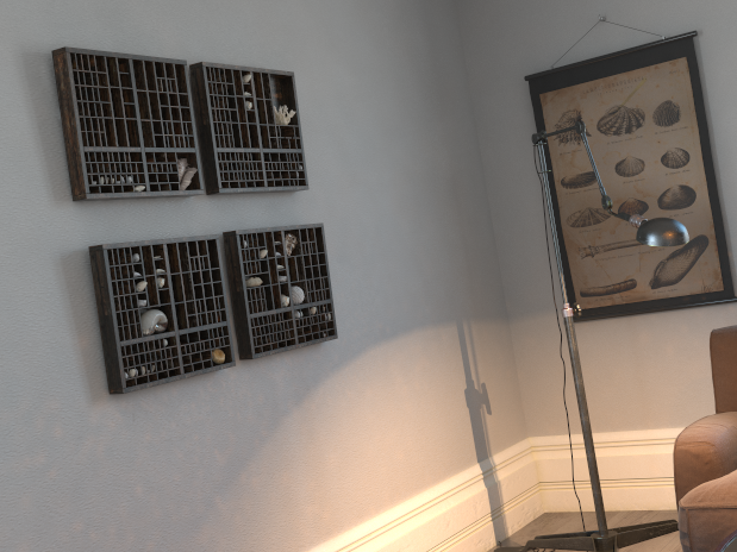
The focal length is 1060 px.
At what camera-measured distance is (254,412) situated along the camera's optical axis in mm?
3429

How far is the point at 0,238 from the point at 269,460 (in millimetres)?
1175

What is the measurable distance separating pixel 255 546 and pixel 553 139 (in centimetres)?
234

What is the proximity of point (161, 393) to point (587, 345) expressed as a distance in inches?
90.6

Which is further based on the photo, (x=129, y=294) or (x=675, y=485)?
(x=675, y=485)

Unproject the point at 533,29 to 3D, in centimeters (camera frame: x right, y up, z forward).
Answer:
(75, 111, 477)

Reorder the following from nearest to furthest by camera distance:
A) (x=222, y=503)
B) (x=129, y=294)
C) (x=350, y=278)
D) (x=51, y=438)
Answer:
(x=51, y=438) → (x=129, y=294) → (x=222, y=503) → (x=350, y=278)

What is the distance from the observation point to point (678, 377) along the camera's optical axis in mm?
4541

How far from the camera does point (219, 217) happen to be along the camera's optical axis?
3427mm

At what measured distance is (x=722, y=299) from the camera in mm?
4364

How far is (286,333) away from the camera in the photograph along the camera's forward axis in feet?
11.6

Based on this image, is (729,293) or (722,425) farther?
(729,293)

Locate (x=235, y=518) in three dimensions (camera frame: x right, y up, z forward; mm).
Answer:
(-414, -754, 3285)

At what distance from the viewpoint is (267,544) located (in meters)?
3.39

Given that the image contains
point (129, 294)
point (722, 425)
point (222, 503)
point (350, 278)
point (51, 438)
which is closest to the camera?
point (51, 438)

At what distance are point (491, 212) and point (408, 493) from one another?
151 cm

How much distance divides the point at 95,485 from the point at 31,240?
68 cm

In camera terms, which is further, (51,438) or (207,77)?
(207,77)

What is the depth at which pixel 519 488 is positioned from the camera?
475cm

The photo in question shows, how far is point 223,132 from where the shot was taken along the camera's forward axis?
3.40m

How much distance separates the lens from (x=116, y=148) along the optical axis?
302 cm

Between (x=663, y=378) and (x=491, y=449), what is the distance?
0.82m

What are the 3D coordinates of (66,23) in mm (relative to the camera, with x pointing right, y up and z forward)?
(-848, 710, 3021)
